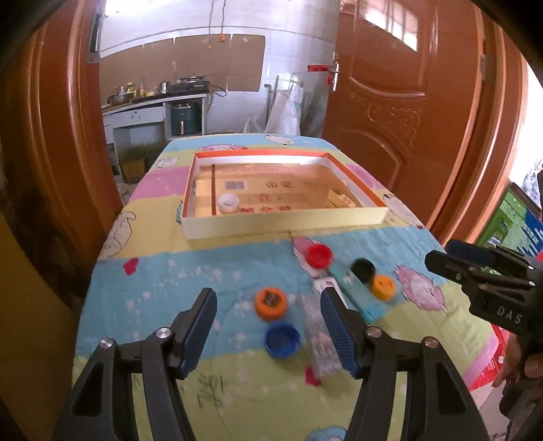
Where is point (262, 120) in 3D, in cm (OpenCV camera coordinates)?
(-7.8, -120.8, 191.5)

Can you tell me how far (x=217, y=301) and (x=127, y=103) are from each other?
71.82 inches

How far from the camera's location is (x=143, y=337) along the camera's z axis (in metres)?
0.145

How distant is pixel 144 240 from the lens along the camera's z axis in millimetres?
232

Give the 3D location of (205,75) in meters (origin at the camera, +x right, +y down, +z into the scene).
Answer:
(-0.629, -1.574, 1.505)

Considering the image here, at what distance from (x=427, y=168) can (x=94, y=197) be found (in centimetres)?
82.0

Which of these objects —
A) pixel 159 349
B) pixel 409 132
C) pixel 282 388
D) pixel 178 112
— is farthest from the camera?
pixel 178 112

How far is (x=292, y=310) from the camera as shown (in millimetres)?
189

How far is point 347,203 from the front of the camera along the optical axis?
306mm

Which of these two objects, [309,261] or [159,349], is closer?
[159,349]

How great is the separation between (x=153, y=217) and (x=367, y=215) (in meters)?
0.313

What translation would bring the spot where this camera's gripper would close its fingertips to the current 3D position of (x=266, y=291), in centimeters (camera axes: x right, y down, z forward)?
(-0.2, 1.6, 5.9)

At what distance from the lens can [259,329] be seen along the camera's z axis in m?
0.172

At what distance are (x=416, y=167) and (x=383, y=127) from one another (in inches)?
9.03

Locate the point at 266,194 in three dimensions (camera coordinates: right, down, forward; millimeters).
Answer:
(-5, -68, 327)

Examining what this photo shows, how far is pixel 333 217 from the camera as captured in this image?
0.896 ft

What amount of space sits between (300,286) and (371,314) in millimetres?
79

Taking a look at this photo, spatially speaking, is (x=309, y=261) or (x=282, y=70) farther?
(x=282, y=70)

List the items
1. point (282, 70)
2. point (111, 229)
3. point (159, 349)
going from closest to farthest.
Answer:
point (159, 349), point (111, 229), point (282, 70)

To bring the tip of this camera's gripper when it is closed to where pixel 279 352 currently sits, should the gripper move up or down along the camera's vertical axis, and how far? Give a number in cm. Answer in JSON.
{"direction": "down", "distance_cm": 5.9}

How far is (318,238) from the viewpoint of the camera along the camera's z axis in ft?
0.878

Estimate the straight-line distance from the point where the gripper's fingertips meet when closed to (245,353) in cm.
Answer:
6.9

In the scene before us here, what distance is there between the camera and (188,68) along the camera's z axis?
4.602 feet

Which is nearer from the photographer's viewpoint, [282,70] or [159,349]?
[159,349]

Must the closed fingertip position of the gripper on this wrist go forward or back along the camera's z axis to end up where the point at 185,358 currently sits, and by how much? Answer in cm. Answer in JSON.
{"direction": "back", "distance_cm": 6.6}

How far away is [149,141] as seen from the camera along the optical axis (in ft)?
5.260

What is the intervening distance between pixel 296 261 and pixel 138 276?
6.98 inches
